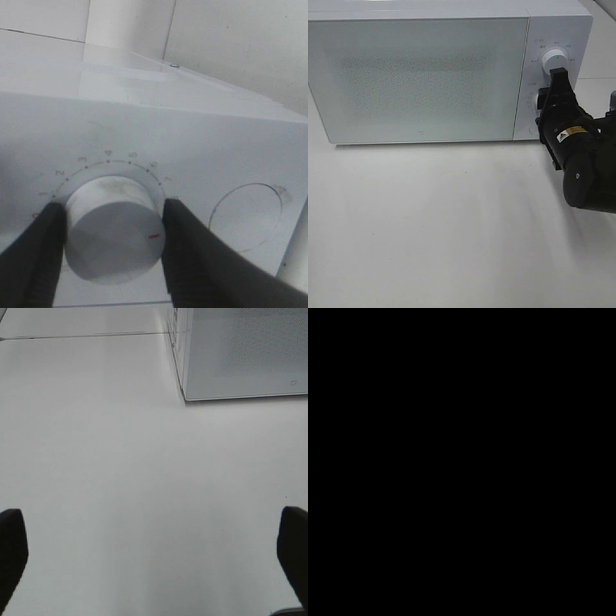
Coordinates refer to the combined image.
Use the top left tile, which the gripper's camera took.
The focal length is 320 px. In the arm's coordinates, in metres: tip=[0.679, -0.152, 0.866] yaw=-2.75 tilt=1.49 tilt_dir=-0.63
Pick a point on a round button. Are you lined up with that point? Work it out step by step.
Round button: pixel (242, 215)
Going straight down, the gripper lands at: (109, 225)
Gap right in the picture ≈ -0.001 m
Gap up in the picture ≈ 0.009 m
Picture right, in the arm's axes = (cos(yaw), sin(yaw)) = (cos(-2.75), sin(-2.75)) = (-0.924, -0.382)
Picture up, in the arm's axes = (-sin(yaw), cos(yaw)) = (0.382, -0.924)
Move = gap right · picture right + gap up · picture up = -0.001 · (-0.924, -0.382) + 0.009 · (0.382, -0.924) = (0.004, -0.008) m
New position = tip + move = (0.679, -0.152) + (0.004, -0.008) = (0.683, -0.160) m
Distance to move = √(0.004² + (-0.008)²) = 0.009 m
Lined up (within 0.02 m)? 0.009 < 0.02, so yes
